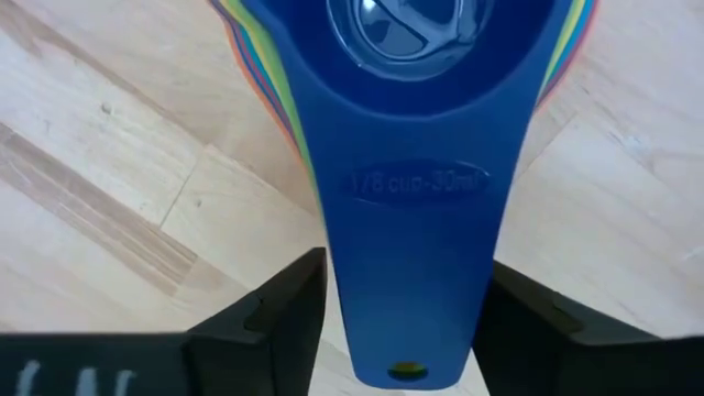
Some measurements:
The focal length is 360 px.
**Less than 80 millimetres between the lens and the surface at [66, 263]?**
No

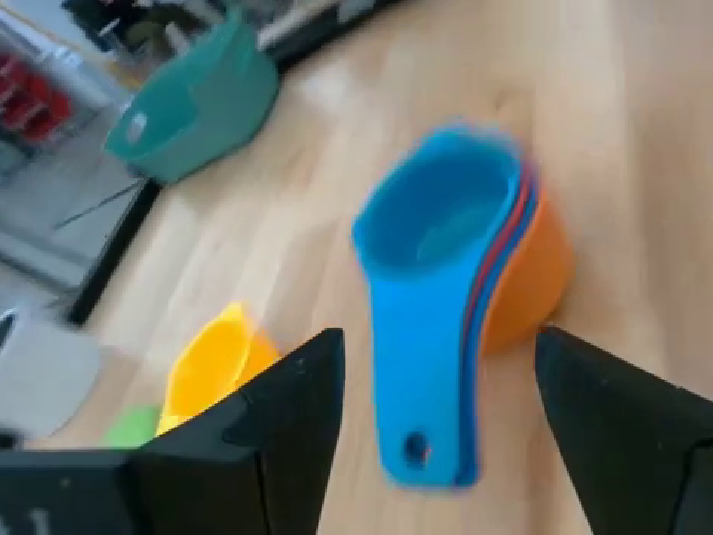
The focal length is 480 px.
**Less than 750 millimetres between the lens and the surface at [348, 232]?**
Yes

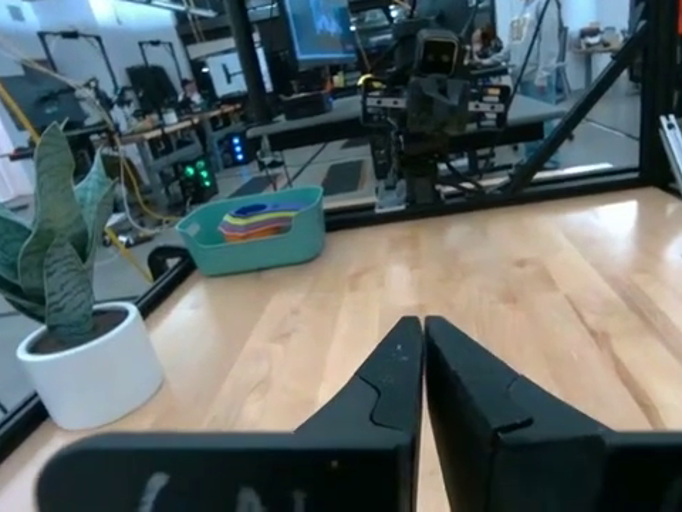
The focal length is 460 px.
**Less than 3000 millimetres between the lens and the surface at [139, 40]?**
No

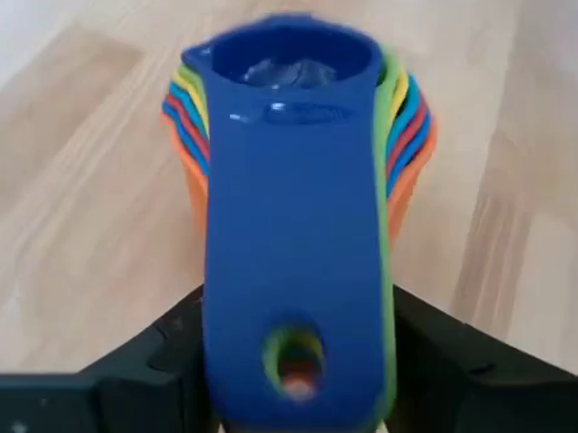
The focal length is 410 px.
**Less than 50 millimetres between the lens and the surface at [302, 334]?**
No

